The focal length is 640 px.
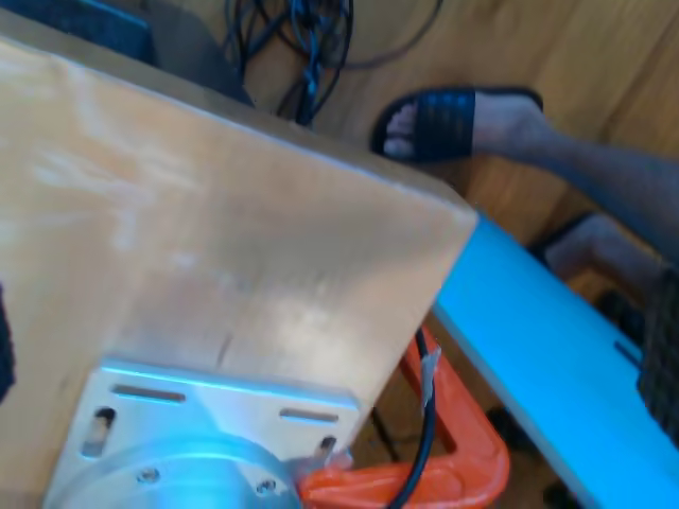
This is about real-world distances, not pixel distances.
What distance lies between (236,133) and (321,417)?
0.469 feet

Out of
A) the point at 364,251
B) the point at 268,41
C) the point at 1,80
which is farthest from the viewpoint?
the point at 268,41

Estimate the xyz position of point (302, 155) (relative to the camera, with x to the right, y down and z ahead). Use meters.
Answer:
(-0.018, -0.039, 0.258)

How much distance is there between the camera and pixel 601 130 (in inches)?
50.53

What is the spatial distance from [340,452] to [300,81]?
81.6 cm

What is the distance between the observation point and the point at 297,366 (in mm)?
302

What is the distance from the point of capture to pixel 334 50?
1.037 metres

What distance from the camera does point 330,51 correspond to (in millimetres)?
1037

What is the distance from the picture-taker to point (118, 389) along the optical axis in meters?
0.272

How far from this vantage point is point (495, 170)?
1.273 metres

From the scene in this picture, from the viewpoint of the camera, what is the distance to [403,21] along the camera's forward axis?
3.519 ft

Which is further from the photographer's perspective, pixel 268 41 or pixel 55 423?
pixel 268 41

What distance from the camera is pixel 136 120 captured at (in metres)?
0.234

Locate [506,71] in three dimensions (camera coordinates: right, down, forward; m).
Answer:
(0.286, -0.325, 1.167)

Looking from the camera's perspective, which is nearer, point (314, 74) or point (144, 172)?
point (144, 172)

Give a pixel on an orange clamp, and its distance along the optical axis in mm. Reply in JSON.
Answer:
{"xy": [467, 446], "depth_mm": 338}

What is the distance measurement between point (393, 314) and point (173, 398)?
0.106 meters

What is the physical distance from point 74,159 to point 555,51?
1110 millimetres
